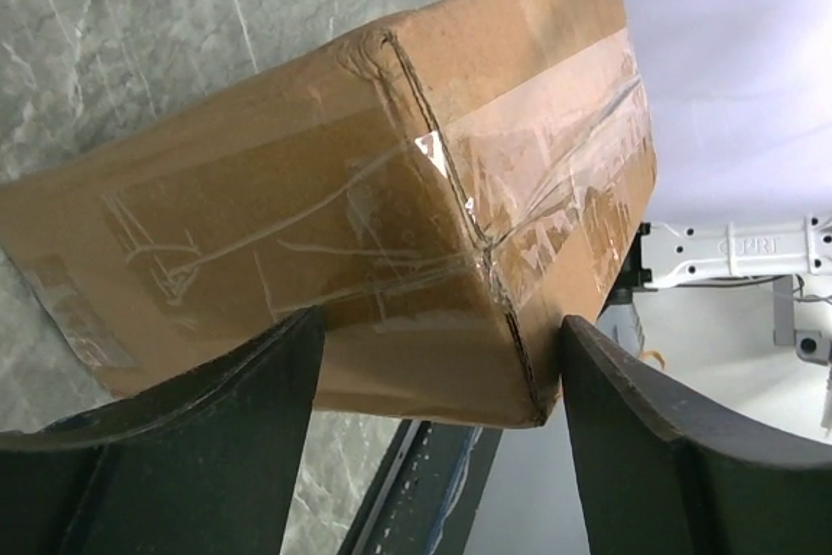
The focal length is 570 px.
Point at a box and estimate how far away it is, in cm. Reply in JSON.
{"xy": [438, 179], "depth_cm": 11.4}
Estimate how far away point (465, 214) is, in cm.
11.8
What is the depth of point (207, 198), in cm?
14.4
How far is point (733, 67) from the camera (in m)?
0.70
